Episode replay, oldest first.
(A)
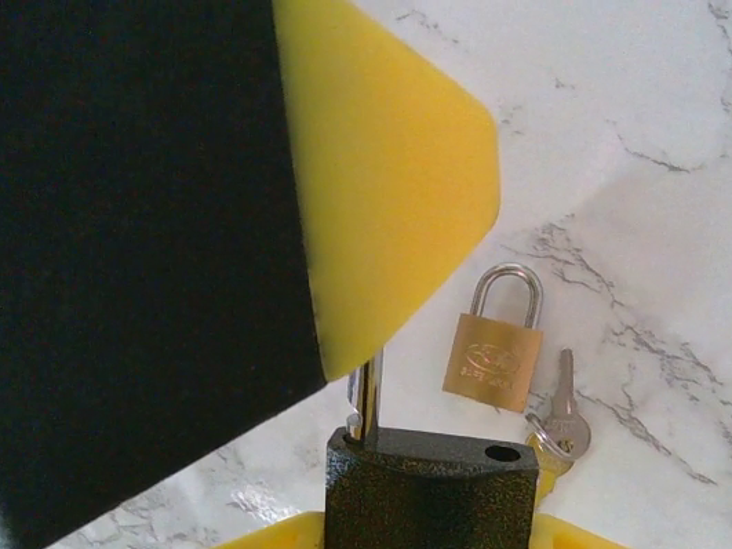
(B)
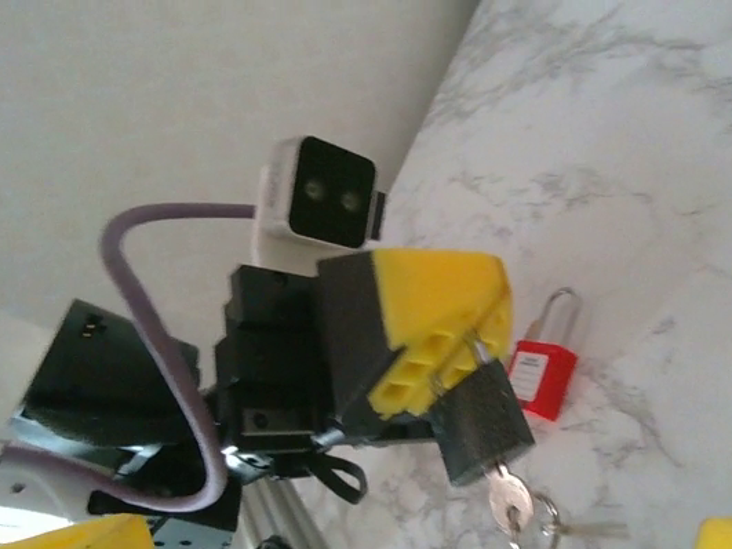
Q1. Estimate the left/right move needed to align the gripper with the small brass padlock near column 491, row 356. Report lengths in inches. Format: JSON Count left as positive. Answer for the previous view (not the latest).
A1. {"left_in": -0.8}

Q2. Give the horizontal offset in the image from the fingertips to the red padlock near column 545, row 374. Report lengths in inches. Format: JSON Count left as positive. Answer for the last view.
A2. {"left_in": -2.9}

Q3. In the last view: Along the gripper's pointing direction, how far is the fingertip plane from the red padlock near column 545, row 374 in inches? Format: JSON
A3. {"value_in": 8.8}

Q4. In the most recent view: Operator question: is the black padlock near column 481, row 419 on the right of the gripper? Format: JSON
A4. {"value": true}

